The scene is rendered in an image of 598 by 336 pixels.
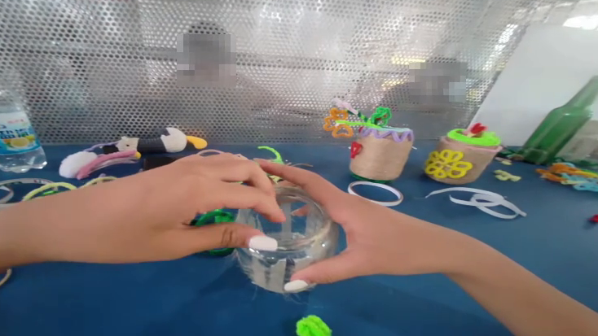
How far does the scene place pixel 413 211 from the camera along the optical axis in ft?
1.434

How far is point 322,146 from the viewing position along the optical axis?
2.270 feet

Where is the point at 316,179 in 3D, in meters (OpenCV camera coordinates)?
(0.012, 0.011, 0.189)

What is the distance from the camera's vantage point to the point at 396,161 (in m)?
0.486

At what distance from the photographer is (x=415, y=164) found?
64.0 cm

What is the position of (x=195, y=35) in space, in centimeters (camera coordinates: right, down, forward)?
(-45.1, -76.6, 106.7)

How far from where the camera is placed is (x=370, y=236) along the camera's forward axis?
0.176 meters

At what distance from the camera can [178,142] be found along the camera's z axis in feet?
1.751

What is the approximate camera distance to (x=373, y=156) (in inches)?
18.89

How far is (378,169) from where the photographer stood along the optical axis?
0.488 metres

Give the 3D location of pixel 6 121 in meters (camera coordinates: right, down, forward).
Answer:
(-0.441, -0.094, 0.323)

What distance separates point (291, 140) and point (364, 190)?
0.981ft

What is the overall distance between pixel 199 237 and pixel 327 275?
97mm

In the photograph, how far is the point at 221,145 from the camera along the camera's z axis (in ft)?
1.972

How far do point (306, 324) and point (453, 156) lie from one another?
1.505ft
